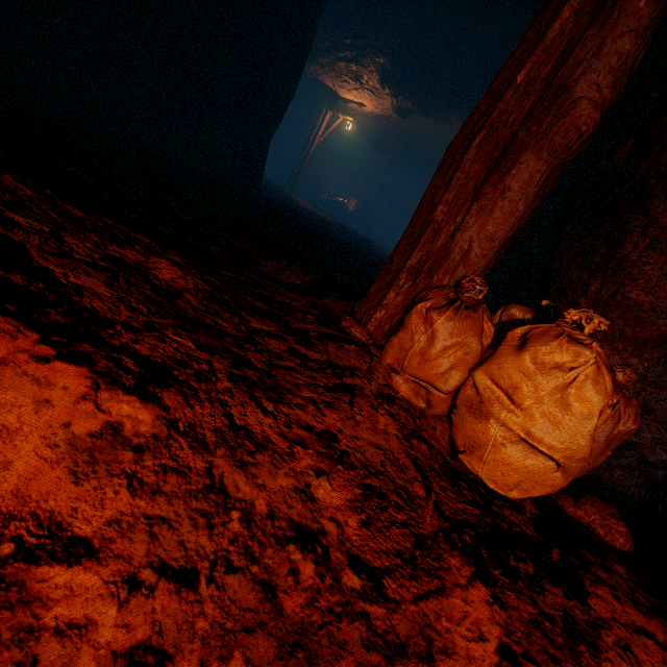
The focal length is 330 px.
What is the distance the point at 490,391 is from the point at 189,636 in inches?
45.4

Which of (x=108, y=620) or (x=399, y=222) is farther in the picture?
(x=399, y=222)

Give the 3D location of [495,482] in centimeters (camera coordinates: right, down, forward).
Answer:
(60, 55, 124)

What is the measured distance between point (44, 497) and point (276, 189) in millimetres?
12806

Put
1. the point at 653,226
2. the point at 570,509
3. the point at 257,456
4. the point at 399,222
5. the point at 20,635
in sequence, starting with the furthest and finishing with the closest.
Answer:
the point at 399,222
the point at 653,226
the point at 570,509
the point at 257,456
the point at 20,635

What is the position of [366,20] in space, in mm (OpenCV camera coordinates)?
(898, -8569, 9125)

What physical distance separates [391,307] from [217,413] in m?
1.17

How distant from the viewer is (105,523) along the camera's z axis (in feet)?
1.84

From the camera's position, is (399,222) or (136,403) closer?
(136,403)

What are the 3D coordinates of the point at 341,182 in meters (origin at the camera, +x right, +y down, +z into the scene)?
(0.63, -12.13, 26.86)

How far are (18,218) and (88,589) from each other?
3.77 ft

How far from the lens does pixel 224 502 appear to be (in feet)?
2.37

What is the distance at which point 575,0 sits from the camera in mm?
1358

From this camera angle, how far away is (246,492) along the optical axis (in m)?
0.75

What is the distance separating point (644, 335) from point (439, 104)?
11380mm

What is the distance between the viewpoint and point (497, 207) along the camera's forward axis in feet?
5.43

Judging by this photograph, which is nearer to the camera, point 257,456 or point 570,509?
point 257,456

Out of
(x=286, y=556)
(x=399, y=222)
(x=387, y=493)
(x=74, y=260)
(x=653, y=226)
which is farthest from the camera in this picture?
(x=399, y=222)

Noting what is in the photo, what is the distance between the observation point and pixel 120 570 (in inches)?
21.6

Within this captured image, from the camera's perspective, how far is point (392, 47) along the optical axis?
383 inches

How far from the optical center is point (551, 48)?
142 cm

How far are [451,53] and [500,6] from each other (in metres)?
2.34

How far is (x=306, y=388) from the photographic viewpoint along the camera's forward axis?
1.25m
